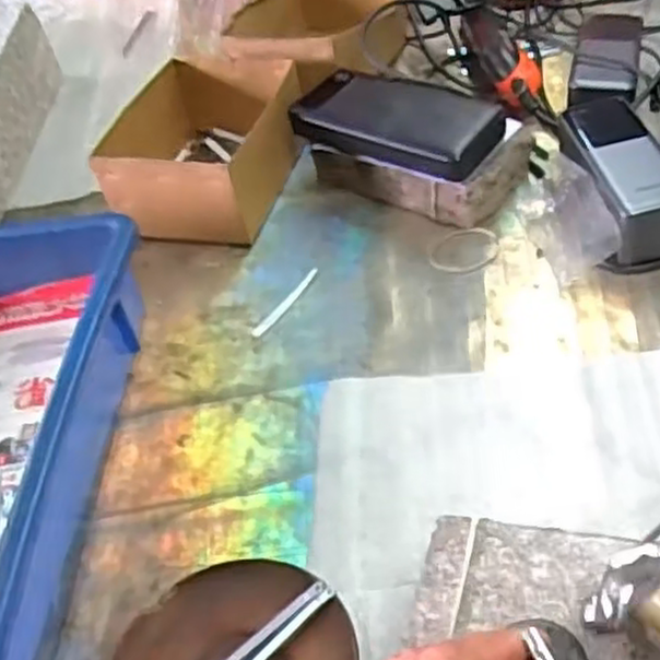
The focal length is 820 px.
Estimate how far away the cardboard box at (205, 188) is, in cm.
64.6
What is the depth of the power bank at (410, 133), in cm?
61.7
